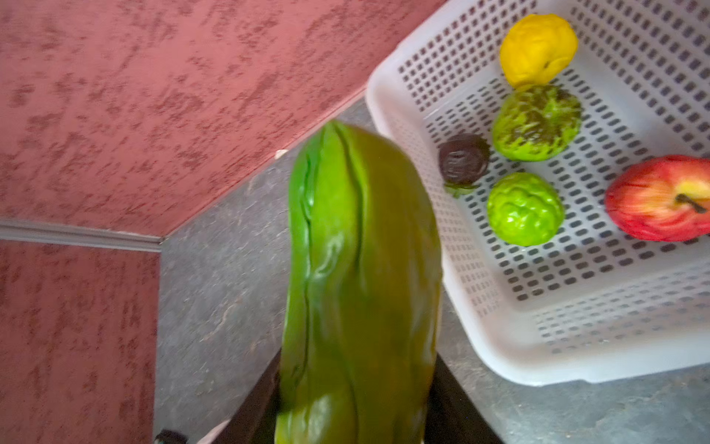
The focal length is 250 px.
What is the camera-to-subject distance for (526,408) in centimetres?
26.6

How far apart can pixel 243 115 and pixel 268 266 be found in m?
0.280

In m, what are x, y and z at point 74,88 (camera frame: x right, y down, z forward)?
(-0.395, -0.171, 0.355)

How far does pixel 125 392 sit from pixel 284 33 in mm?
883

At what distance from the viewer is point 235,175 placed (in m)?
0.628

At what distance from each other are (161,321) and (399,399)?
86.6 centimetres

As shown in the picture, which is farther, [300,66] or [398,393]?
[300,66]

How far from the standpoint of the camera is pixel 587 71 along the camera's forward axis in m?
0.285

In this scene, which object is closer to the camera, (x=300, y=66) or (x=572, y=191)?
(x=572, y=191)

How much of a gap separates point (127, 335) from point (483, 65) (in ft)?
3.304

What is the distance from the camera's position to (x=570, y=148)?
28.2 cm

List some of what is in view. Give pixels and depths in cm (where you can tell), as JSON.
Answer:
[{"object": "red apple", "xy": [661, 200]}, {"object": "dark fruit", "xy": [462, 161], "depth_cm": 28.9}, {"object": "yellow fruit", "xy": [538, 48], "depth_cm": 26.2}, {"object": "blurred elongated green fruit", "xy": [361, 269]}]

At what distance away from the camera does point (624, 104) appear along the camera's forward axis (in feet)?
0.858

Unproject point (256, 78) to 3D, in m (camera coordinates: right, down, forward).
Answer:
(-0.156, -0.212, 0.411)

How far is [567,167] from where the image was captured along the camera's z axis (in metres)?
0.281

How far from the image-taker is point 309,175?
6.8 centimetres

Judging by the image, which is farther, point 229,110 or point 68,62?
point 229,110

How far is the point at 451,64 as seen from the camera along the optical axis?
329mm
